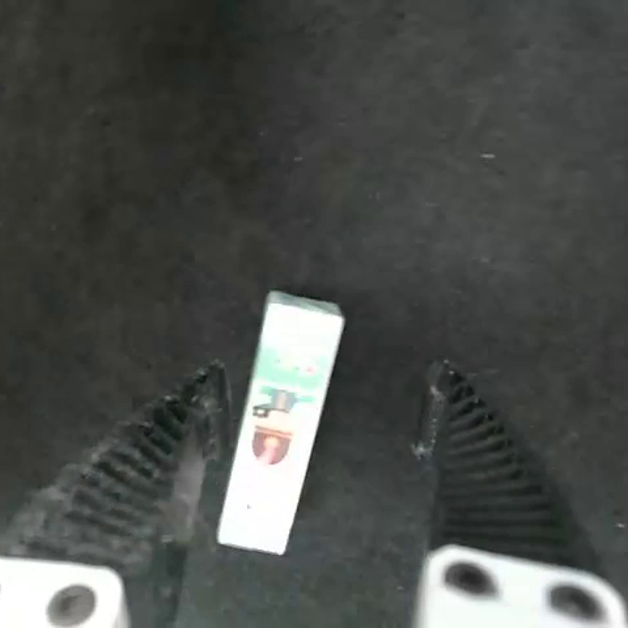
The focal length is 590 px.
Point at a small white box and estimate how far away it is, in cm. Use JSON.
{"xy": [281, 419], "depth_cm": 14.3}
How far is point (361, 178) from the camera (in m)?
0.138
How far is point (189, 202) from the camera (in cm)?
14.0
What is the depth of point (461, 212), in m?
0.139
